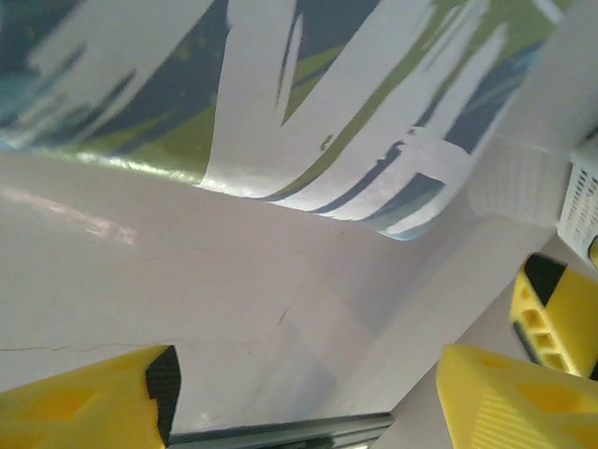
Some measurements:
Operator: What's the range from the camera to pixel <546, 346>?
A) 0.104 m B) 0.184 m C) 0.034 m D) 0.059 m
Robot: B
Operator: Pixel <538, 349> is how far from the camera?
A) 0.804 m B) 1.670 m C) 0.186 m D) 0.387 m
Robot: C
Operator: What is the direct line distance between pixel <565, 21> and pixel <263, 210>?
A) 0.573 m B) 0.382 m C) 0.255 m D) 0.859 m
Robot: C
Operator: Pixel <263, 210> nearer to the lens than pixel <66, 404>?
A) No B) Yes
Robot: A
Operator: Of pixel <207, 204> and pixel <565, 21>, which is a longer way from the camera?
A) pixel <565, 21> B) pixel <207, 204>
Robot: A
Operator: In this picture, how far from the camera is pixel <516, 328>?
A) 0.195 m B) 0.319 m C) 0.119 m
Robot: A
